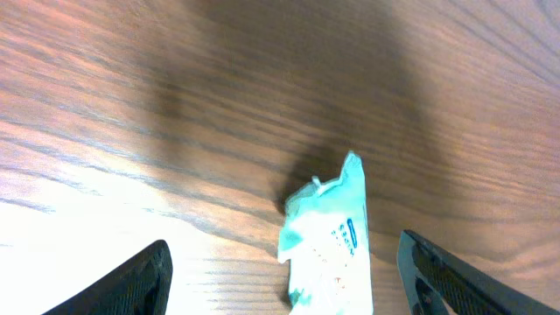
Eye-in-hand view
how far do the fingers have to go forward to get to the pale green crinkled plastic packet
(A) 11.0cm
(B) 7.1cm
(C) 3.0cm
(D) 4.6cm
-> D
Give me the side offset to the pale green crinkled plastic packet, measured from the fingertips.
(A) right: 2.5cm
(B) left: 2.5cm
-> A
